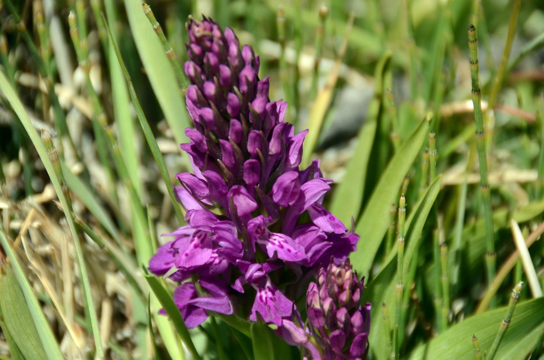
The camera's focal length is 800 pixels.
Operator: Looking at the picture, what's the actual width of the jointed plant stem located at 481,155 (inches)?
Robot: Around 0.1 inches.
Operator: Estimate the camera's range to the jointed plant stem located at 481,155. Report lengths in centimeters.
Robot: Around 25.7 centimeters.
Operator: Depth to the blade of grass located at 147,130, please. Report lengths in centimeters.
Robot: Around 24.2 centimeters.
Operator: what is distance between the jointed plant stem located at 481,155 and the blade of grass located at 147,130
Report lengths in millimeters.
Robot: Around 107 millimeters.
